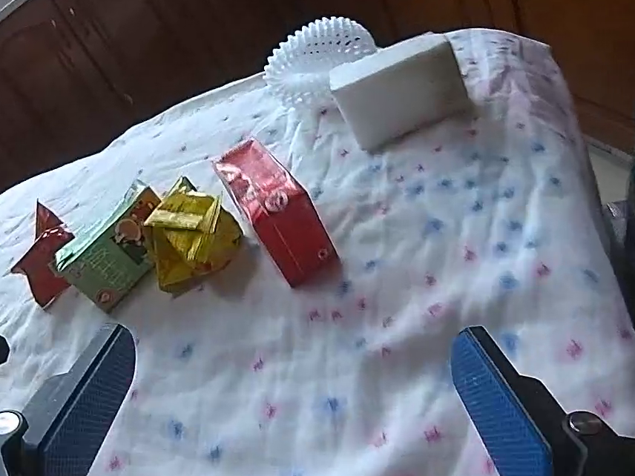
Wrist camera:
| estimated width of the red carton near 282,216 | 1.2 in |
| the red carton near 282,216 camera depth | 8.3 in |
